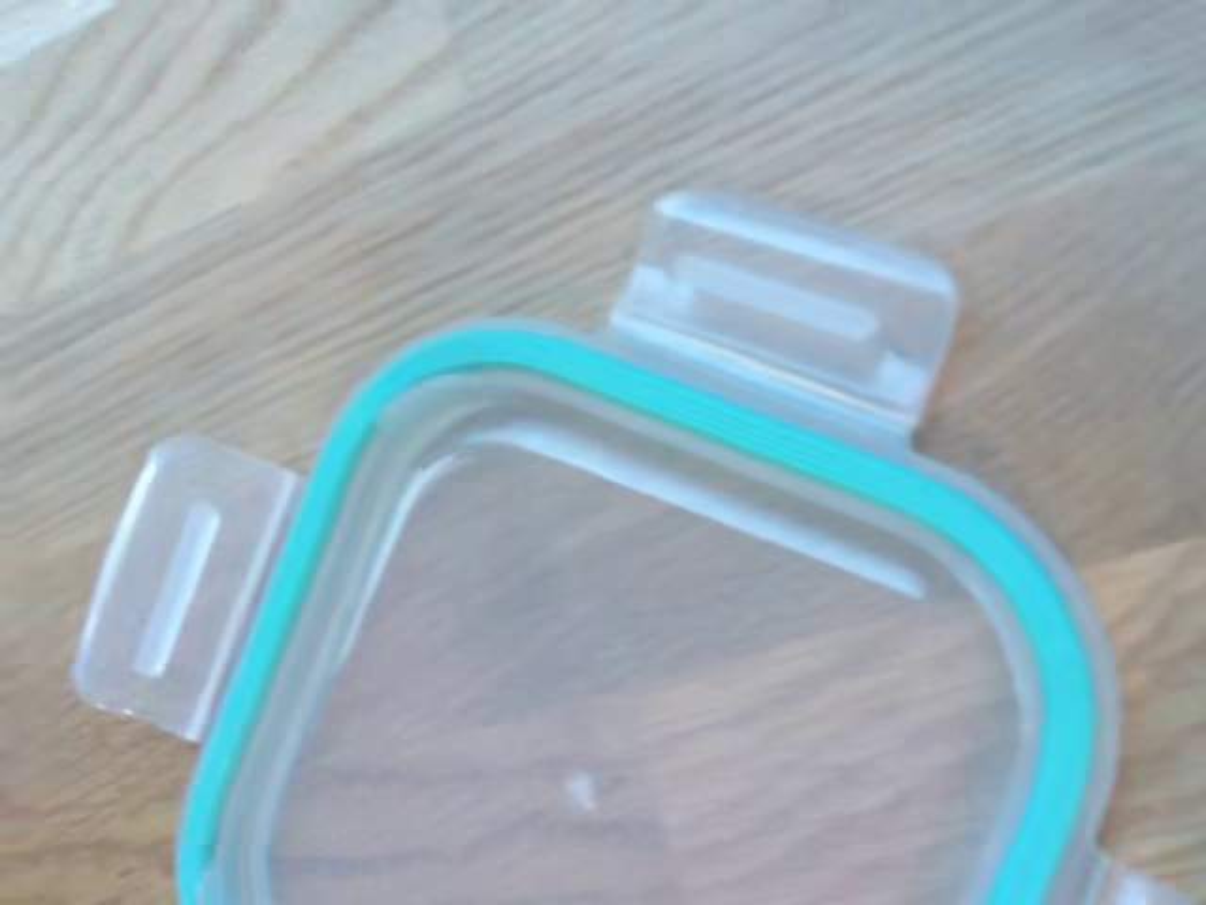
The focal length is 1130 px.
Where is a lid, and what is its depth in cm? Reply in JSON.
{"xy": [630, 621], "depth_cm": 17.6}
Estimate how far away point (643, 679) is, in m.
0.174
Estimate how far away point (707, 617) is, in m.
0.172
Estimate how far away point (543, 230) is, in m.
0.188
